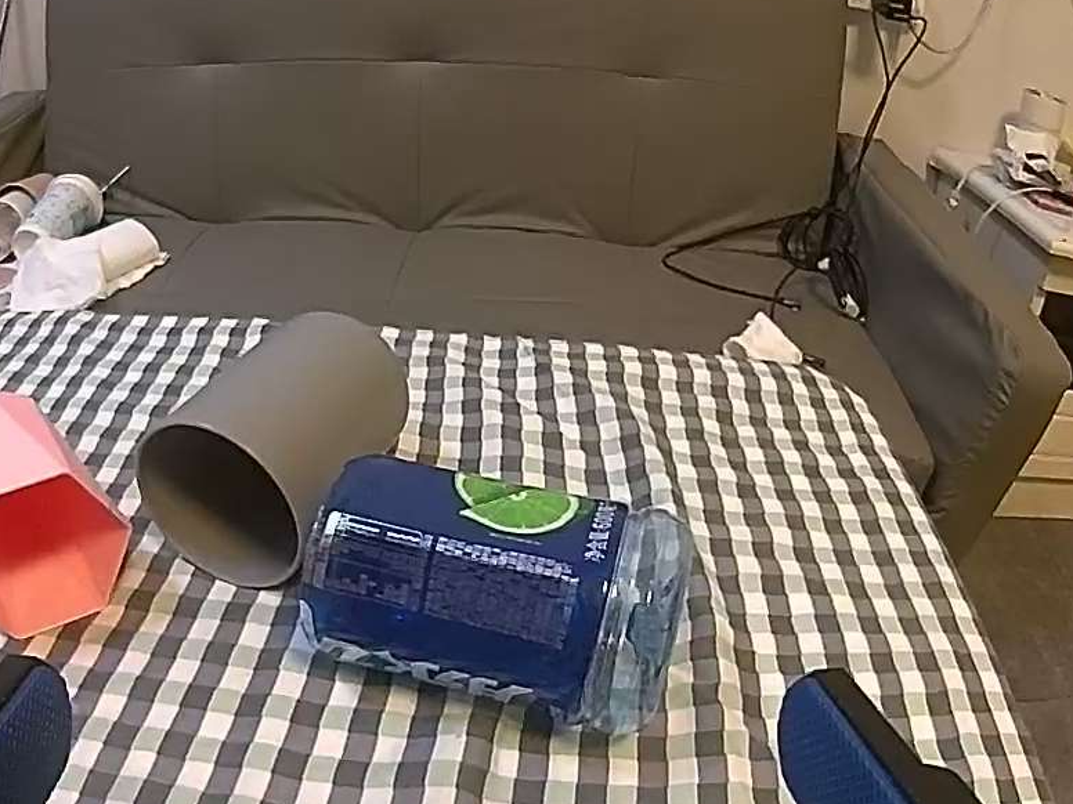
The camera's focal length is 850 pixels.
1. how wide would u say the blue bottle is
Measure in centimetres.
6.3
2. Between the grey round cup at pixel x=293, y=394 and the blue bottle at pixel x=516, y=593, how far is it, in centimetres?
11.5
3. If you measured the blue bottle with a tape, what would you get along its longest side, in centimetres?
11.0
